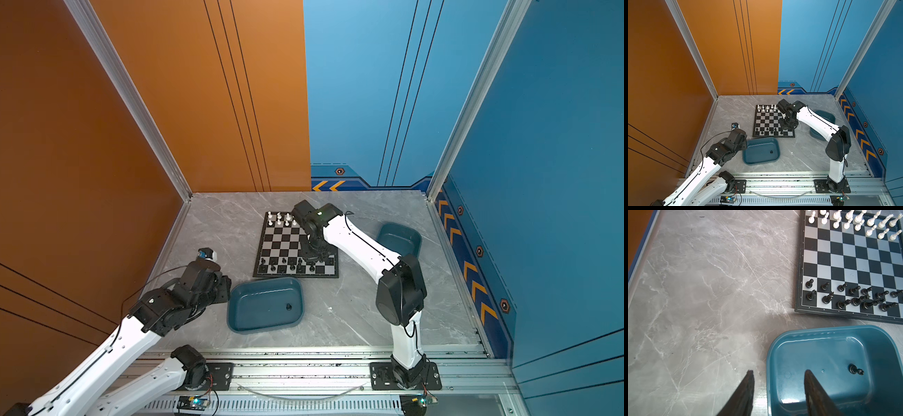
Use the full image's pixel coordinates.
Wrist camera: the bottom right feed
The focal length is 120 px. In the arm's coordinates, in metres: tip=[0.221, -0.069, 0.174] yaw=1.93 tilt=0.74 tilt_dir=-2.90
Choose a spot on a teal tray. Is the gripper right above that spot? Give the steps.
Teal tray: at (883, 352)
Going straight down, the gripper lands at: (771, 361)
Error right in the picture ≈ 0.227 m
Error up in the picture ≈ 0.010 m
Picture right, in the arm's axes = (cos(yaw), sin(yaw)) = (cos(1.93), sin(1.93)) = (-0.352, 0.936)
Picture up, in the arm's axes = (-sin(yaw), cos(yaw)) = (-0.936, -0.352)
Move = error right × picture right + error up × picture up = 0.227 × (-0.352, 0.936) + 0.010 × (-0.936, -0.352) = (-0.089, 0.209) m
Target = tip + move = (0.221, -0.069) + (-0.089, 0.209) = (0.132, 0.140) m
Distance to move = √((-0.089)² + 0.209²) = 0.227 m
Lined up (within 0.02 m)? 0.227 ≥ 0.02, so no
